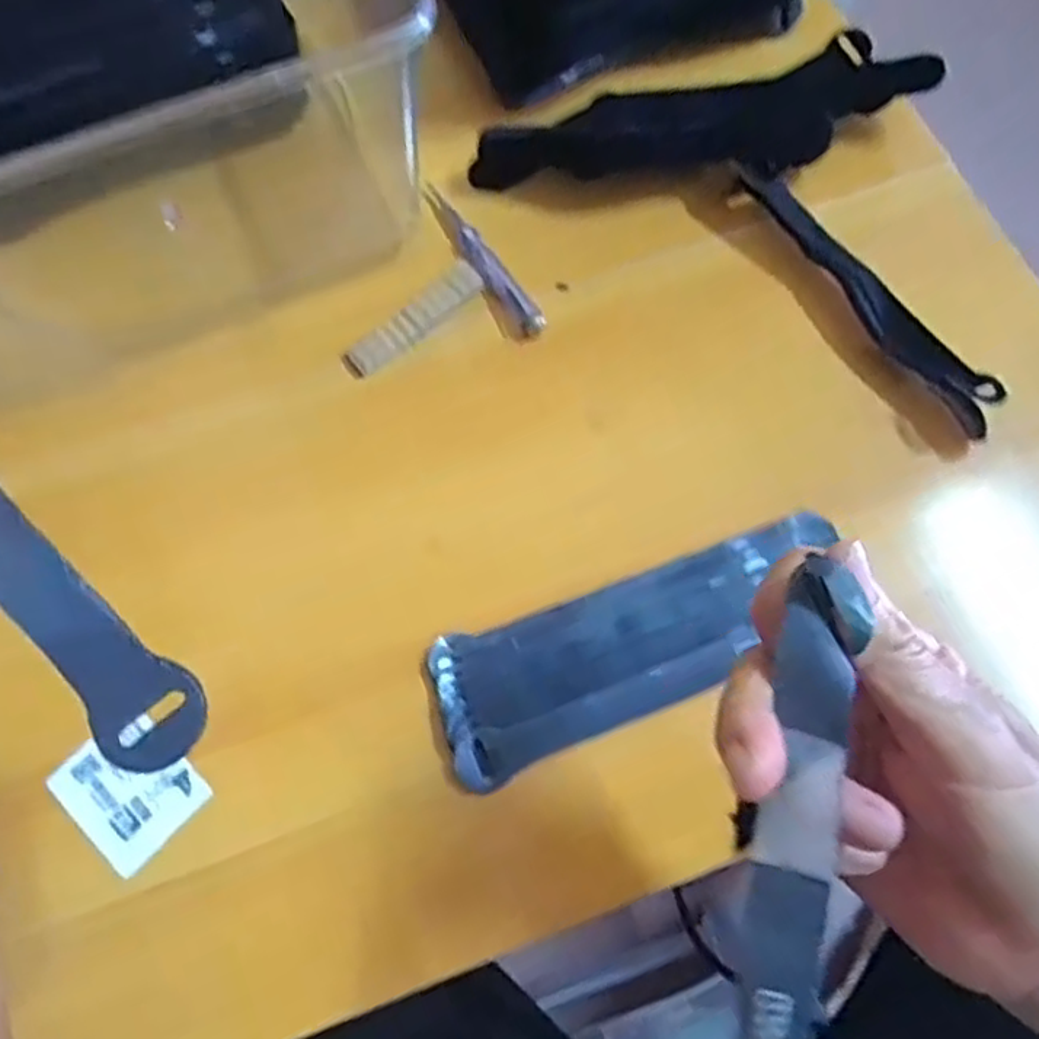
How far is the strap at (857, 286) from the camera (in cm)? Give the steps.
Edge pixels: (738, 168), (983, 412)
Actual span across the view ≈ 18.1 cm
Span in the image = √((983 - 738)² + (412 - 168)²) = 346 px
Focal length ≈ 820 px
Distance = focal length × actual span / span in the image = 820 × 18.1 / 346 = 42.9 cm
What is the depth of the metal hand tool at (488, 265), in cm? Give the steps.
Edge pixels: (423, 187), (540, 335)
Actual span across the view ≈ 10.5 cm
Span in the image = √((540 - 423)² + (335 - 187)²) = 189 px
Distance = focal length × actual span / span in the image = 820 × 10.5 / 189 = 45.6 cm
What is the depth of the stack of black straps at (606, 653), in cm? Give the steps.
Edge pixels: (427, 682), (837, 539)
Actual span across the view ≈ 20.1 cm
Span in the image = √((837 - 427)² + (682 - 539)²) = 434 px
Distance = focal length × actual span / span in the image = 820 × 20.1 / 434 = 38.0 cm
